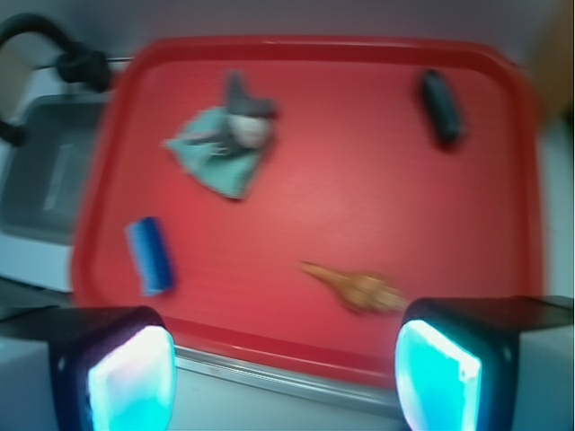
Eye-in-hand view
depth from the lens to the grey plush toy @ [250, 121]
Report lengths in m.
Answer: 0.313 m
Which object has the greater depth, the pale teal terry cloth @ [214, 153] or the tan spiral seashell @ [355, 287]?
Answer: The pale teal terry cloth
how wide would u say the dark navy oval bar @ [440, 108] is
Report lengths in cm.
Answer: 2.8 cm
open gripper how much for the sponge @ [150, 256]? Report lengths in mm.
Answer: 32 mm
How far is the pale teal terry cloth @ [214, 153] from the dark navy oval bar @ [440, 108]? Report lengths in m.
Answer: 0.241 m
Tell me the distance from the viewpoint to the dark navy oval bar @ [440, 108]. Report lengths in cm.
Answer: 28.8 cm
